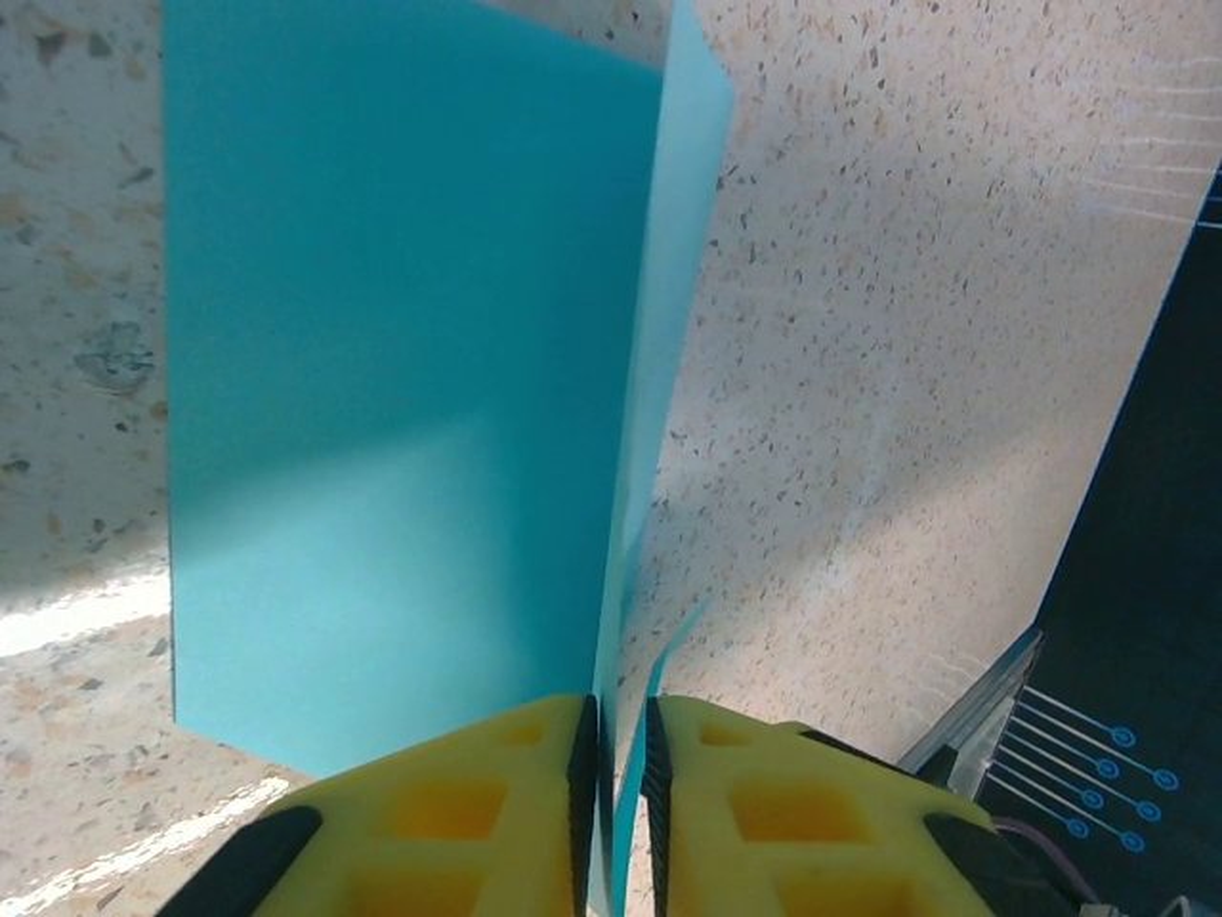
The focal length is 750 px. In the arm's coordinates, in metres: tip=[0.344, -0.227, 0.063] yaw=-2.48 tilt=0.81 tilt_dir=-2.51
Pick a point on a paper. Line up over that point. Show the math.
Paper: pixel (382, 384)
Going straight down, the gripper lands at: (403, 563)
Error right in the image: about 0.002 m
Error up in the image: about 0.032 m
Image right, in the arm's axes = (cos(yaw), sin(yaw)) = (cos(-2.48), sin(-2.48)) = (-0.789, -0.614)
Image up, in the arm's axes = (-sin(yaw), cos(yaw)) = (0.614, -0.789)
Move = error right * image right + error up * image up = 0.002 * (-0.789, -0.614) + 0.032 * (0.614, -0.789) = (0.018, -0.026) m
Target = tip + move = (0.344, -0.227) + (0.018, -0.026) = (0.362, -0.253) m
Length of the move = sqrt(0.018^2 + (-0.026)^2) = 0.032 m
Lined up before moving (within 0.02 m)? 0.032 >= 0.02, so no
